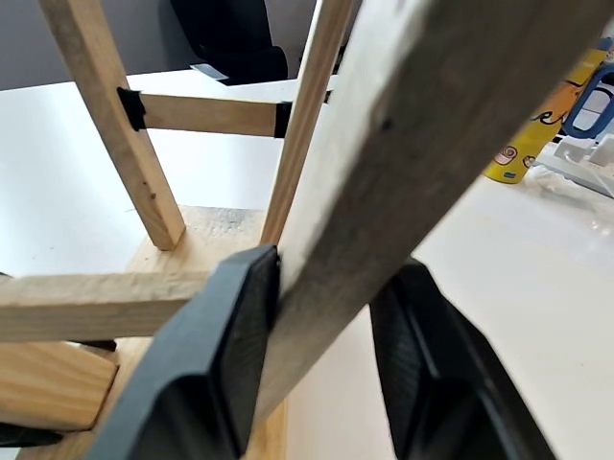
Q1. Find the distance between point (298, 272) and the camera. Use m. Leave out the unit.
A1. 0.072

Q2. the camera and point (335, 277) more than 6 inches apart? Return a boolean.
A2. false

